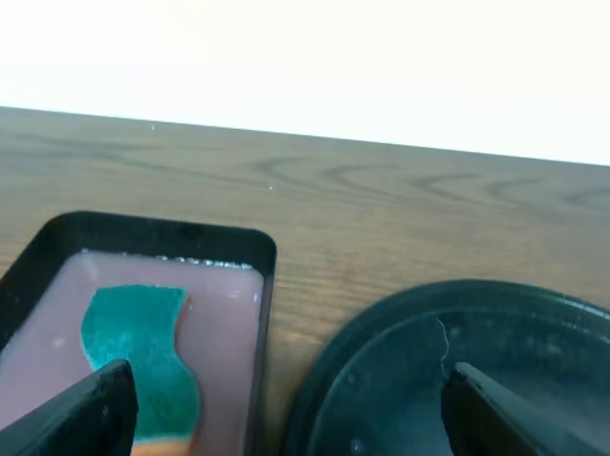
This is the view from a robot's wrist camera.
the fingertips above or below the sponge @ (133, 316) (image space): Below.
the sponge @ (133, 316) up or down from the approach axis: Down.
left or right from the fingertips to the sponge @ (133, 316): Left.
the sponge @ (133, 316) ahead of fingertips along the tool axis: 6 inches.
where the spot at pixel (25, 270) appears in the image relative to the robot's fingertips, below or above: Above.
